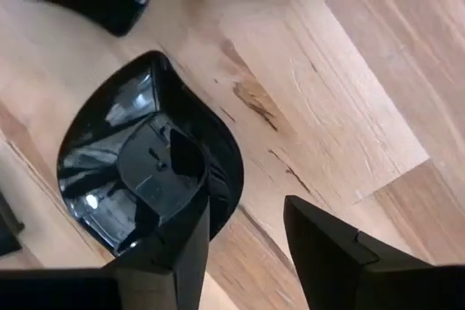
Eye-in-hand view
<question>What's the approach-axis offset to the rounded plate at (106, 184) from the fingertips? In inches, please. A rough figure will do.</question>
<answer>Roughly 1 inch.</answer>
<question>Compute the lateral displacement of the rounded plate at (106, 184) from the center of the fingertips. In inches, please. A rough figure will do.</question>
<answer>Approximately 3 inches left.</answer>
